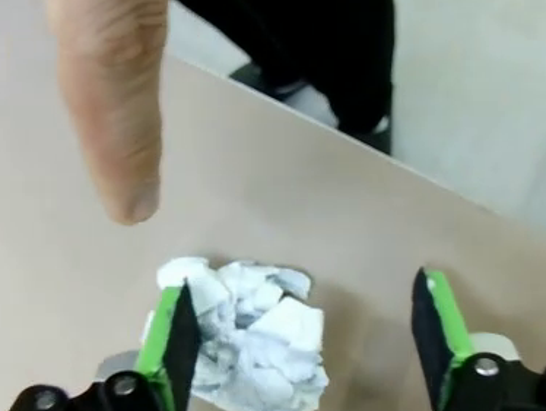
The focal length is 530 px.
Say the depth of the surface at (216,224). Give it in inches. Approximately 7.1 inches.
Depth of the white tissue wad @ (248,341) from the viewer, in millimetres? The depth is 162 millimetres.
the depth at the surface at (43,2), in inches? Somewhere near 8.4 inches.
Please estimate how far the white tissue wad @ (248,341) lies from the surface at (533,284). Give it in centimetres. 9.2 centimetres
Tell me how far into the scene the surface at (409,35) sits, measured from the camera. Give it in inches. Roughly 42.9 inches from the viewpoint.
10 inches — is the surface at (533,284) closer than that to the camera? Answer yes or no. yes
